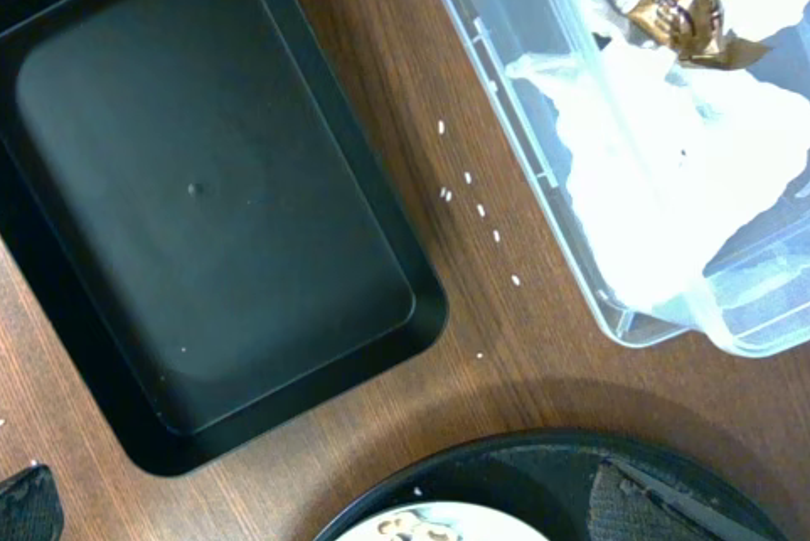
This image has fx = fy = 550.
Which direction, right or left, would the gold wrapper at (686, 27) travel in this view if relocated to the gripper's other side?
Answer: left
If the camera were level and pointing due south, would the gold wrapper at (686, 27) be toward the east or west?
Answer: west
